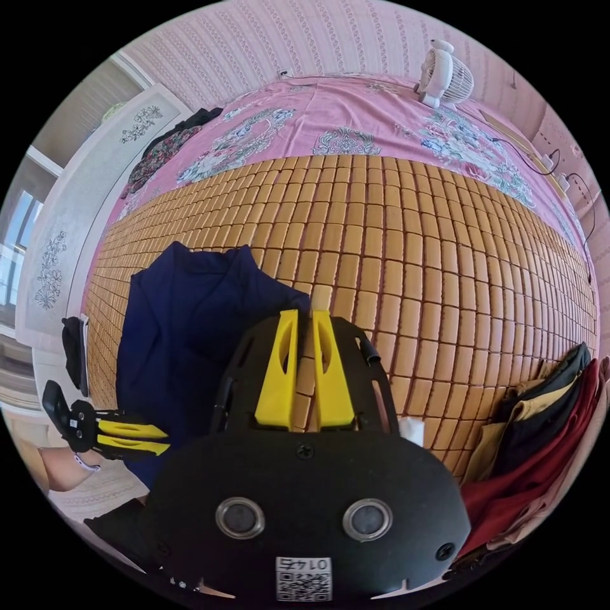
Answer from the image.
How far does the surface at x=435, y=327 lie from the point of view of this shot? 6.0 inches
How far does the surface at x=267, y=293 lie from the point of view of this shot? 7.7 inches
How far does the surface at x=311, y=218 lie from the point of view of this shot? 8.2 inches
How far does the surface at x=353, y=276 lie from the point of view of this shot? 7.2 inches
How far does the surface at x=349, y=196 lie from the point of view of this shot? 8.1 inches
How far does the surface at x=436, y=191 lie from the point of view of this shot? 7.0 inches
